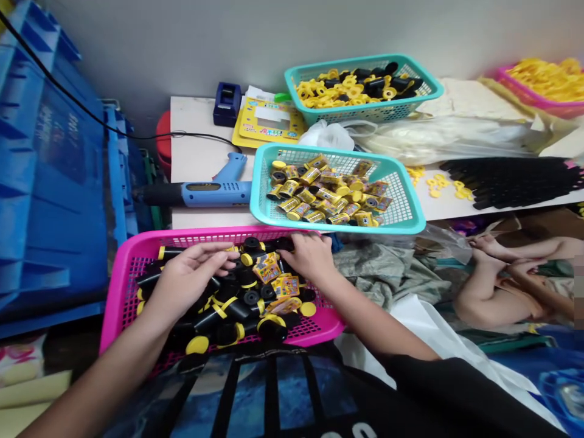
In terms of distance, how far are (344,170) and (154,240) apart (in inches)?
18.86

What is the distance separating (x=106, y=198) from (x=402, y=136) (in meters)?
0.737

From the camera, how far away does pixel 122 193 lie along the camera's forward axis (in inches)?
15.08

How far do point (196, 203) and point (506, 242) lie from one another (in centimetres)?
151.0

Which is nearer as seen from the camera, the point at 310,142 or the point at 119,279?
the point at 119,279

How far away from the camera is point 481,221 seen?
778 mm

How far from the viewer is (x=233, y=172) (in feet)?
1.403

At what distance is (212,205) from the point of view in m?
0.379

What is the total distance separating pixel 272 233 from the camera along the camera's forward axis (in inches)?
15.31

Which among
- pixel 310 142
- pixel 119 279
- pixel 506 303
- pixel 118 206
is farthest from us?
pixel 506 303

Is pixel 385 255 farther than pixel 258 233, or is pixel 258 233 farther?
pixel 385 255

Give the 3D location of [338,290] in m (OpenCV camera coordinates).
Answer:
(0.075, 0.154, 0.315)

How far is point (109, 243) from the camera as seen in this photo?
12.87 inches

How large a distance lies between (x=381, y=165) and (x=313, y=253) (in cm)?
35.8

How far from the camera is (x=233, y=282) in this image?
0.350 metres

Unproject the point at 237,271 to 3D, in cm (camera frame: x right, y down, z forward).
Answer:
(-10.6, 13.5, 35.8)

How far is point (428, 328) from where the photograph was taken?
1.672 feet

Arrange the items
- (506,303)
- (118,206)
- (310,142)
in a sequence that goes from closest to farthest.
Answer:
(118,206) → (310,142) → (506,303)

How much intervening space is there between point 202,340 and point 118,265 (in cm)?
19.3

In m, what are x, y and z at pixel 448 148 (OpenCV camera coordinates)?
(0.434, -0.262, 0.578)

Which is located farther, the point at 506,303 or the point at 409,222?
the point at 506,303

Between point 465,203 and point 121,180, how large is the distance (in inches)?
36.13

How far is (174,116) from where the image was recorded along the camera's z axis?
510mm
